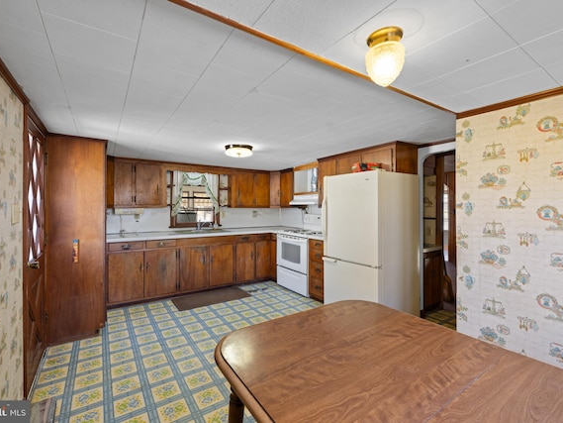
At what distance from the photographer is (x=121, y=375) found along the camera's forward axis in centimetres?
219

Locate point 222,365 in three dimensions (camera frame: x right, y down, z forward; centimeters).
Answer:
(-22, 56, 100)

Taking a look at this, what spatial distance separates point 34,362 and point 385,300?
124 inches

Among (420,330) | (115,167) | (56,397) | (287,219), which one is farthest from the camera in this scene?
(287,219)

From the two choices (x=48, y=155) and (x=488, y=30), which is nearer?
(x=488, y=30)

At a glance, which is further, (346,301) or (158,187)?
(158,187)

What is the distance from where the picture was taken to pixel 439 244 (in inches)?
142

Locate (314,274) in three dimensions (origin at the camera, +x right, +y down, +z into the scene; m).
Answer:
(0.47, 0.91, 3.96)

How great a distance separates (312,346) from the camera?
44.1 inches

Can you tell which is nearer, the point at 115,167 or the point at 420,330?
the point at 420,330

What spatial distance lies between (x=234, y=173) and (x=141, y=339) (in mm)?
3109

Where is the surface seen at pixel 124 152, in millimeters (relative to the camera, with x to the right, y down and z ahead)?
(-2133, -805, 3687)

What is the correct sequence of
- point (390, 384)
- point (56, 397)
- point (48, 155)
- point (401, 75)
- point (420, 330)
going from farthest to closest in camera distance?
point (48, 155), point (56, 397), point (401, 75), point (420, 330), point (390, 384)

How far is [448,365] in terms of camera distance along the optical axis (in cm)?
100

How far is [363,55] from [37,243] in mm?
2906

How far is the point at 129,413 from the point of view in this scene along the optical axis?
1.79 metres

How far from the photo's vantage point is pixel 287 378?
2.98 ft

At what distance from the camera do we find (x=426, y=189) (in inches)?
141

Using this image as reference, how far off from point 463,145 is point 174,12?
2.12 metres

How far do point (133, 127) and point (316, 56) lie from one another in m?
2.02

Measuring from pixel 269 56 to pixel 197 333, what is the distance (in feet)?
9.02

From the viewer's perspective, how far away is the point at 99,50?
4.27 feet

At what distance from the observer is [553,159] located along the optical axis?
5.65 ft
